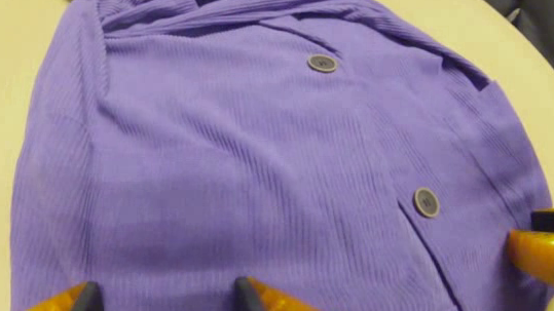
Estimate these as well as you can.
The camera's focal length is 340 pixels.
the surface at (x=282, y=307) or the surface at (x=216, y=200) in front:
surface at (x=282, y=307)
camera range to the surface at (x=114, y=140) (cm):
17.3
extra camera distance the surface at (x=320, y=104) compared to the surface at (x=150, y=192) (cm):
6.5
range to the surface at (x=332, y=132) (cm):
21.4
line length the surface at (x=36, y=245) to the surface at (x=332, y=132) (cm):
19.0
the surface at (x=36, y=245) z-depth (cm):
12.5
